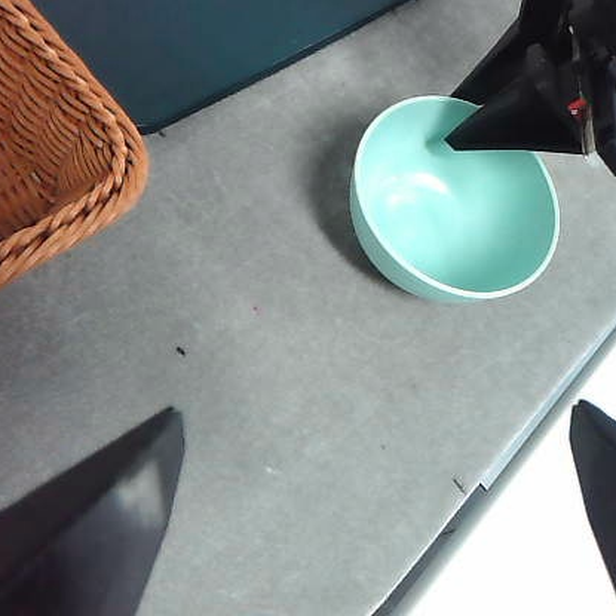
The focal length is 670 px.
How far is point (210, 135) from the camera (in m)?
0.380
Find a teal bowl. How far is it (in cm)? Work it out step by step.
Pixel: (463, 251)
Edges: (349, 198), (557, 198)
Size in pixels = 557 - 349 = 208 px
Real size ≈ 11.7 cm
Distance = focal length × real size / size in pixels = 670 × 11.7 / 208 = 37.7 cm
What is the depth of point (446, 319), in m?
0.390
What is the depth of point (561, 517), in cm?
36.8
